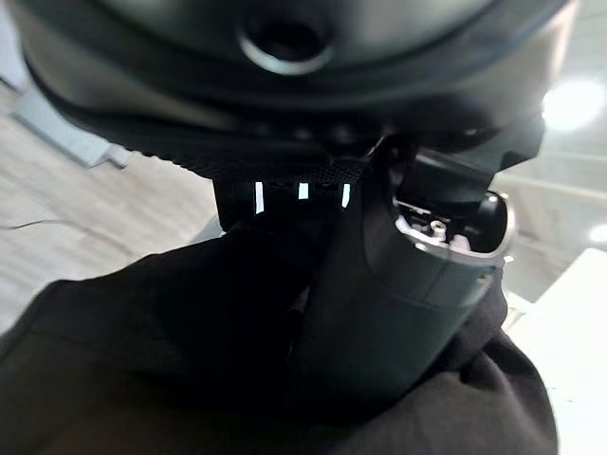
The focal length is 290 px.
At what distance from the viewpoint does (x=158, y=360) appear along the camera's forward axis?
7.3 centimetres

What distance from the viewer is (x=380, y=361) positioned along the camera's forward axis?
7.4 cm

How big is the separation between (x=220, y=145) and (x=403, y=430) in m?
0.080

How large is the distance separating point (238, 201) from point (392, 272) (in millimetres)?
79

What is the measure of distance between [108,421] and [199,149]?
63 mm

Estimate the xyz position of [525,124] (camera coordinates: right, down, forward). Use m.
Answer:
(0.046, -0.025, 0.064)

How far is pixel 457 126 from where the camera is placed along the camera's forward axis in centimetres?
6.2

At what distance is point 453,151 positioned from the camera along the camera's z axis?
0.209 ft

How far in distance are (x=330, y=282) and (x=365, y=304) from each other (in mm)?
12

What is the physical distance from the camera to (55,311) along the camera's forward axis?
7.8 centimetres

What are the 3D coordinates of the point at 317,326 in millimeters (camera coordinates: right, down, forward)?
(0, 24, 79)

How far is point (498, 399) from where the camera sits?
0.072 m

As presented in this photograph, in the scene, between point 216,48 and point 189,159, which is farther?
point 189,159

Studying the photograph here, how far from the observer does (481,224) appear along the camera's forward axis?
6.9 centimetres

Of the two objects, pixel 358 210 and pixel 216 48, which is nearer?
pixel 216 48

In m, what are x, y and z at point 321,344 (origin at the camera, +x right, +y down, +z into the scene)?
(0.001, 0.029, 0.078)

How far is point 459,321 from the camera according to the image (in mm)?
72

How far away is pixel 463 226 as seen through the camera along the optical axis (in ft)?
0.229
